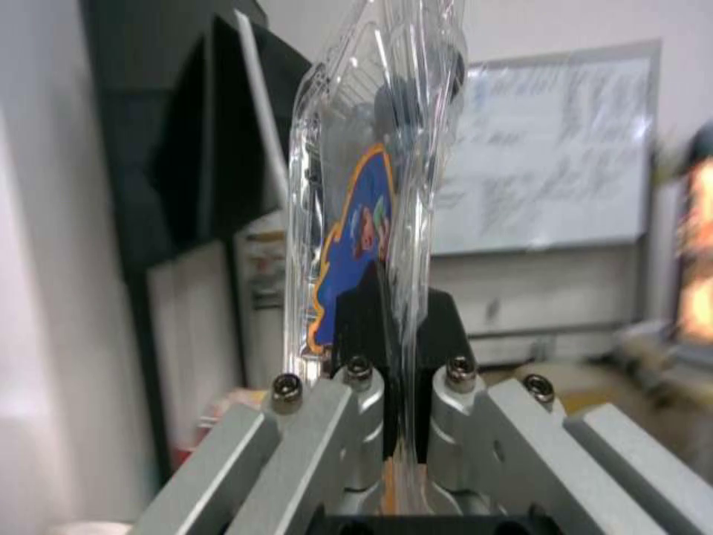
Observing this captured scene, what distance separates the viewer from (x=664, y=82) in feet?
7.605

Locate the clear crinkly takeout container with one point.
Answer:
[370,224]

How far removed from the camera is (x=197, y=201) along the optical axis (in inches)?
33.26

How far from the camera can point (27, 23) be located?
0.635 metres

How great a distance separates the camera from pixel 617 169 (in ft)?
7.749

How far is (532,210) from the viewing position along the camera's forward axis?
2.380m

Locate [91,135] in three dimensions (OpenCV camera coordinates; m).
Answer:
(-0.570, -0.215, 0.761)

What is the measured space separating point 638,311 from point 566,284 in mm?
530

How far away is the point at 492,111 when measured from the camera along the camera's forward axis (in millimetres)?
2281

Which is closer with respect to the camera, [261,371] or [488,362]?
[261,371]

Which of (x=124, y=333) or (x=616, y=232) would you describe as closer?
(x=124, y=333)

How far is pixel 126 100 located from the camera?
631mm

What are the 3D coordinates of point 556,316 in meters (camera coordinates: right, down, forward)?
(1.561, 0.277, 2.826)

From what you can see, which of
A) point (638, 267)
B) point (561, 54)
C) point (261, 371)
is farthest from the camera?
point (638, 267)

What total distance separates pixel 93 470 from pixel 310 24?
214.0cm

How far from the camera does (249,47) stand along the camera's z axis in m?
1.010

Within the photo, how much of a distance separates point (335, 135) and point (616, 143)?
2812 millimetres

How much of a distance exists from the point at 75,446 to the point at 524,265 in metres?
2.745
